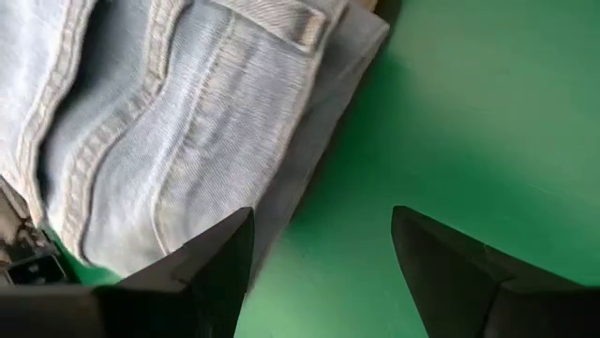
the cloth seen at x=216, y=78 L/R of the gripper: left
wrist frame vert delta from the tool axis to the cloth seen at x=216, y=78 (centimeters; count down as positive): -4.7
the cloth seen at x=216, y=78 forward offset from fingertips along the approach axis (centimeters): 3.9
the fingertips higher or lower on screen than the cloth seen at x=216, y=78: lower
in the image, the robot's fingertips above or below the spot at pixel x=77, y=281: above
